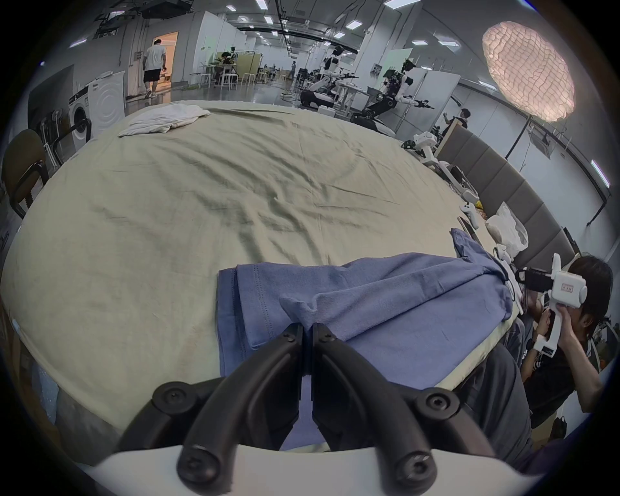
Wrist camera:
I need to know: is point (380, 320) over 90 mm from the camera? yes
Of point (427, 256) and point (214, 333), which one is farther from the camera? point (427, 256)
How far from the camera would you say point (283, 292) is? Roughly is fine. approximately 166 mm
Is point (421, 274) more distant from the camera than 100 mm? yes
